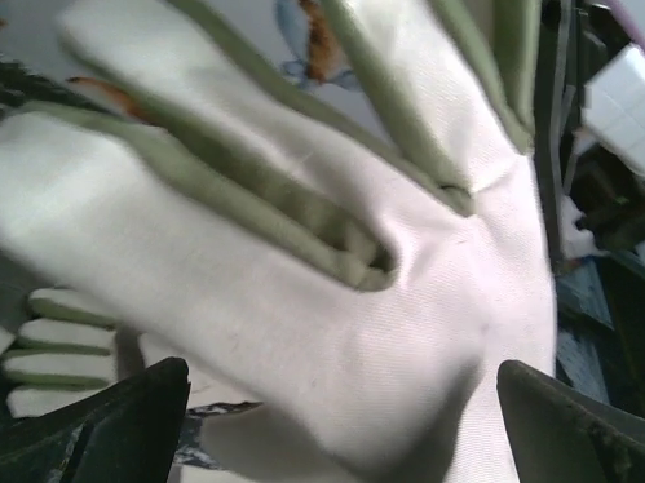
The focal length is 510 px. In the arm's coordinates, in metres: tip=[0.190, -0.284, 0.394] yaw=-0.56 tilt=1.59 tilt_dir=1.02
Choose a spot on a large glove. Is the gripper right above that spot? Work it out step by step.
Large glove: at (358, 279)
Where the gripper would land: (341, 370)
Offset right in the picture ≈ -0.016 m (measured in the arm's xy plane; from this camera angle, the point appears right of the landing spot)
Offset up in the picture ≈ -0.002 m
Picture right, in the arm's axes = (cos(yaw), sin(yaw)) = (cos(-0.56), sin(-0.56)) = (0.847, -0.531)
Picture up, in the arm's axes = (-sin(yaw), cos(yaw)) = (0.531, 0.847)
Move = offset right × picture right + offset up × picture up = -0.016 × (0.847, -0.531) + (-0.002) × (0.531, 0.847) = (-0.015, 0.007) m
New position = tip + move = (0.190, -0.284) + (-0.015, 0.007) = (0.175, -0.277) m
Length of the move = √((-0.015)² + 0.007²) = 0.017 m
Lined up (within 0.02 m)? 0.017 < 0.02, so yes
